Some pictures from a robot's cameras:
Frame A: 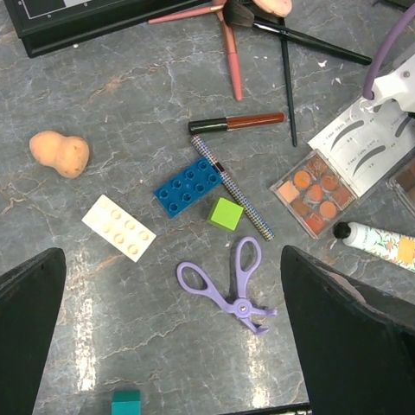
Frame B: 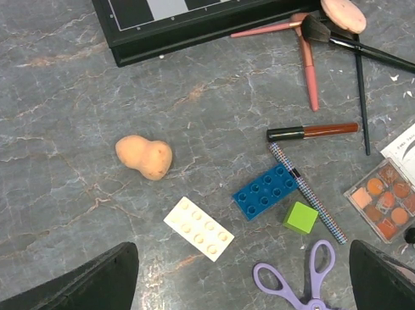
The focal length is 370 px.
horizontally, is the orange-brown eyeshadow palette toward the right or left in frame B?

right

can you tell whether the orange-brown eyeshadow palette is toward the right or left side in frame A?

right

